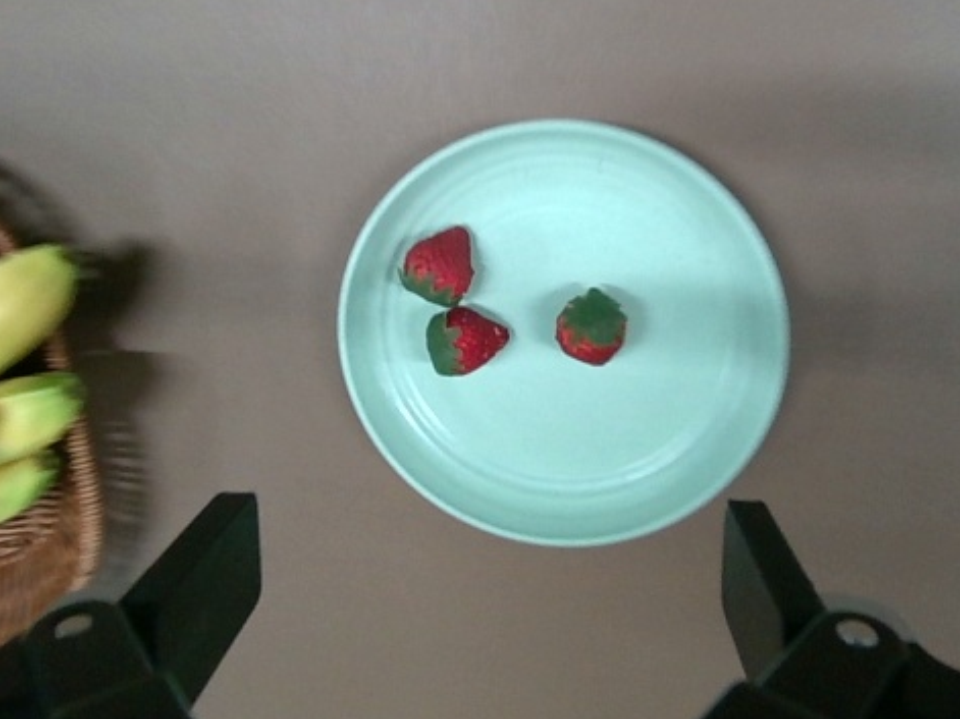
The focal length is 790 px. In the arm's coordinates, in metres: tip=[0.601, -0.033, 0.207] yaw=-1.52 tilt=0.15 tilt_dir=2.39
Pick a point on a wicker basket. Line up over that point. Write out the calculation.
Wicker basket: pixel (29, 565)
Going straight down, the gripper lands at: (565, 303)
Gap right in the picture ≈ -0.295 m
Gap up in the picture ≈ -0.152 m
Picture right, in the arm's axes = (cos(yaw), sin(yaw)) = (cos(-1.52), sin(-1.52)) = (0.051, -0.999)
Picture up, in the arm's axes = (-sin(yaw), cos(yaw)) = (0.999, 0.051)
Move = gap right · picture right + gap up · picture up = -0.295 · (0.051, -0.999) + (-0.152) · (0.999, 0.051) = (-0.167, 0.287) m
Goal = tip + move = (0.601, -0.033) + (-0.167, 0.287) = (0.434, 0.254) m
Distance to move = √((-0.167)² + 0.287²) = 0.332 m
Lined up to begin with (within 0.02 m)? 0.332 ≥ 0.02, so no
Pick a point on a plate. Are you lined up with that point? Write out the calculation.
Plate: pixel (700, 443)
Going straight down, the gripper lands at: (565, 303)
Gap right in the picture ≈ 0.061 m
Gap up in the picture ≈ -0.066 m
Picture right, in the arm's axes = (cos(yaw), sin(yaw)) = (cos(-1.52), sin(-1.52)) = (0.051, -0.999)
Picture up, in the arm's axes = (-sin(yaw), cos(yaw)) = (0.999, 0.051)
Move = gap right · picture right + gap up · picture up = 0.061 · (0.051, -0.999) + (-0.066) · (0.999, 0.051) = (-0.063, -0.064) m
Goal = tip + move = (0.601, -0.033) + (-0.063, -0.064) = (0.538, -0.097) m
Distance to move = √((-0.063)² + (-0.064)²) = 0.090 m
Lined up (within 0.02 m)? 0.090 ≥ 0.02, so no
